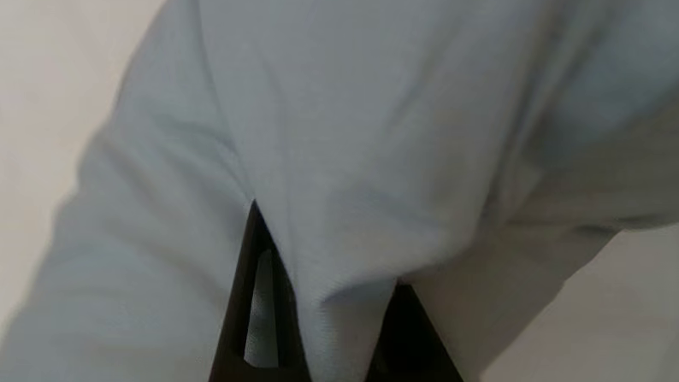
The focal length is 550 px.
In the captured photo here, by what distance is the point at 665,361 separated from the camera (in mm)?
389

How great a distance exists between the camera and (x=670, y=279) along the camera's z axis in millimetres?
399

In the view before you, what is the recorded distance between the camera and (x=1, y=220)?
1.422 ft

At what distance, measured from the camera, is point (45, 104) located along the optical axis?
1.519ft

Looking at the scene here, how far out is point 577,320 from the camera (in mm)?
392

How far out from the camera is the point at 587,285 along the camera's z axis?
39.6 cm

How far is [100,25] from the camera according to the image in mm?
482

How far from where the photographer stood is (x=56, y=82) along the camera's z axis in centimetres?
46.8

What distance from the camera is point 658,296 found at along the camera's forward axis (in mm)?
397

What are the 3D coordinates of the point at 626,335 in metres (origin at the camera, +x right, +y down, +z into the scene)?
(0.193, 0.099, 0.390)

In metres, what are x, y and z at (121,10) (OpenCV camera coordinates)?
(-0.197, -0.162, 0.485)

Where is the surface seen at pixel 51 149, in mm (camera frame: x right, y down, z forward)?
(-247, -37, 449)
